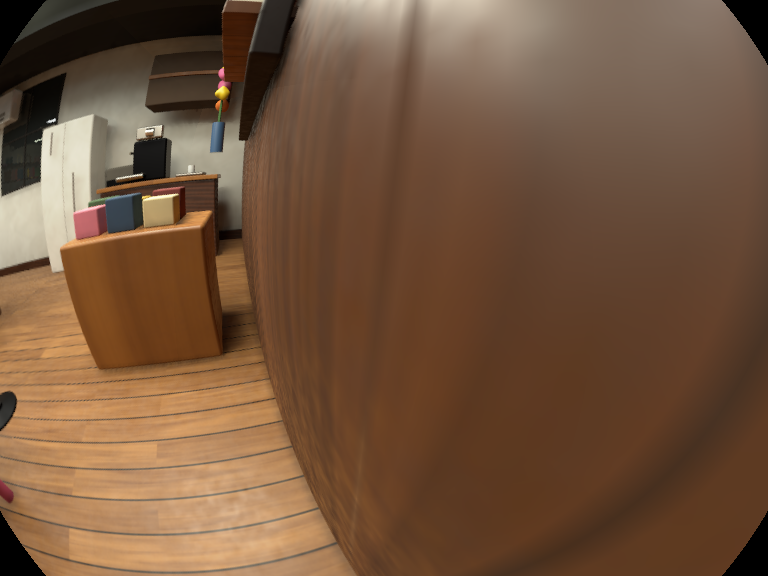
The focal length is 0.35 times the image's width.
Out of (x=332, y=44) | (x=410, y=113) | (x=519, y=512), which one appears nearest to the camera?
(x=519, y=512)

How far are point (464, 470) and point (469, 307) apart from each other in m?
0.074

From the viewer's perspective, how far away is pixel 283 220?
14.50 inches

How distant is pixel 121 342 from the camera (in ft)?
2.933

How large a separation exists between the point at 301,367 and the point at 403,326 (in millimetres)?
289

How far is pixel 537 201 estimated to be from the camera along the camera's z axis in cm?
6.2

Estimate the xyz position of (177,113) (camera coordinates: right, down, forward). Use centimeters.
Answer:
(-284.3, -240.3, 233.8)

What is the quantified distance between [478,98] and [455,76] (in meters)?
0.017

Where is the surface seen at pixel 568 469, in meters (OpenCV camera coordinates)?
(0.056, 0.055, 0.055)

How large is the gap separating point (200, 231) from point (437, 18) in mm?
1248

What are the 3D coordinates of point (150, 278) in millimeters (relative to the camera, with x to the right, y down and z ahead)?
(-1087, -44, 913)

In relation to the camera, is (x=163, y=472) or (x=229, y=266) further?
(x=229, y=266)

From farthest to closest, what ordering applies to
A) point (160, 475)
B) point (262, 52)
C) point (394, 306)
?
point (160, 475) → point (262, 52) → point (394, 306)

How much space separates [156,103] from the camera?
1757 millimetres

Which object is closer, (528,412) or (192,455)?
(528,412)

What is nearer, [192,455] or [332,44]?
[332,44]

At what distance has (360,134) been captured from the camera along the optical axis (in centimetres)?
14.3

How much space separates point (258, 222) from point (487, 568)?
2.933 feet

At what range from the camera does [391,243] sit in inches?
5.02

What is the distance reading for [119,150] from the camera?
6.690 ft

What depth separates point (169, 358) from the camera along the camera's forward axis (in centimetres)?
108.2

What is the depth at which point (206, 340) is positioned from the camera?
46.24 inches

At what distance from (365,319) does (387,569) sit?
34.6 centimetres
